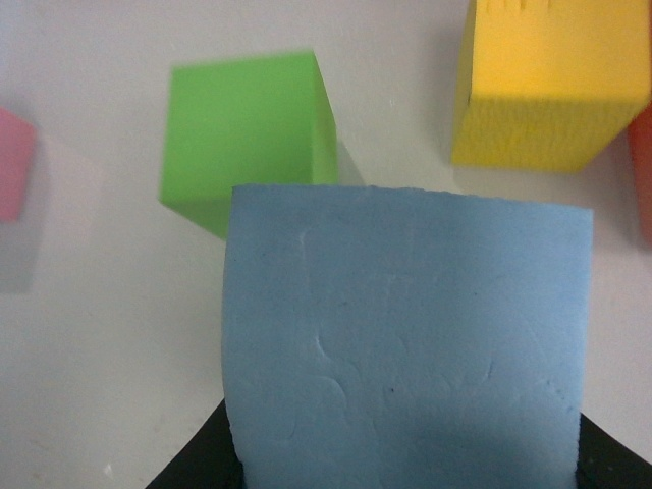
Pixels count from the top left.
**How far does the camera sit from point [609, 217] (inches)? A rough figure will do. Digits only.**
7

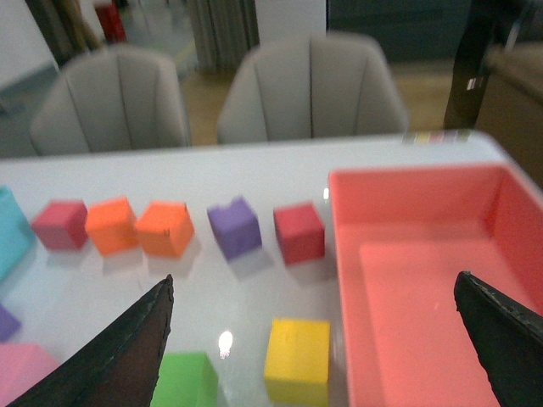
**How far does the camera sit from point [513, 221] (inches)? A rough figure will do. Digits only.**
17

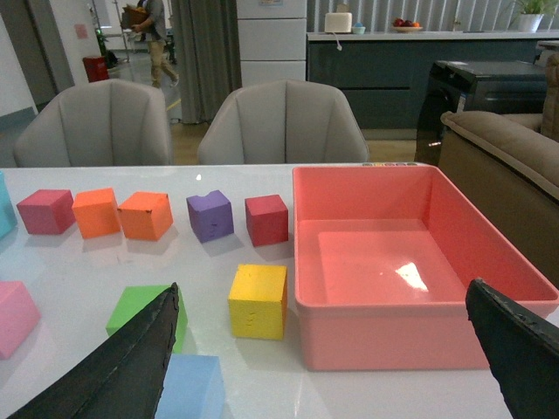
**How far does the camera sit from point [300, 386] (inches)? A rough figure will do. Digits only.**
14

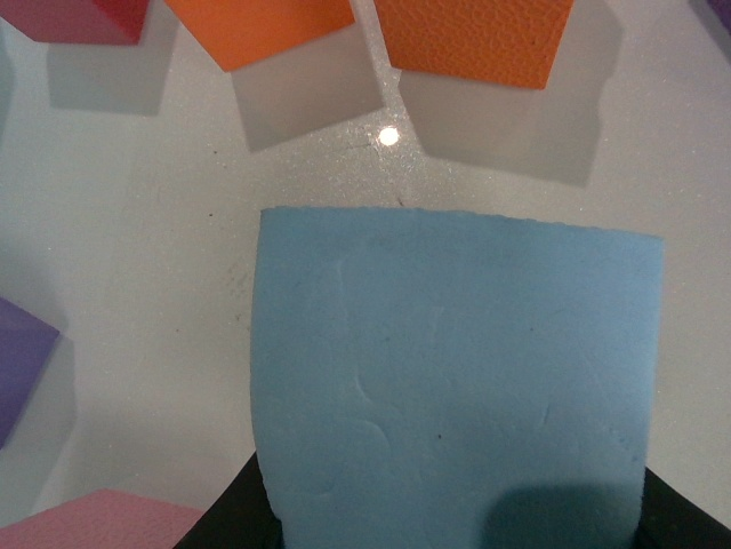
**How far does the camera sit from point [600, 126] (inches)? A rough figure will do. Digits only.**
7

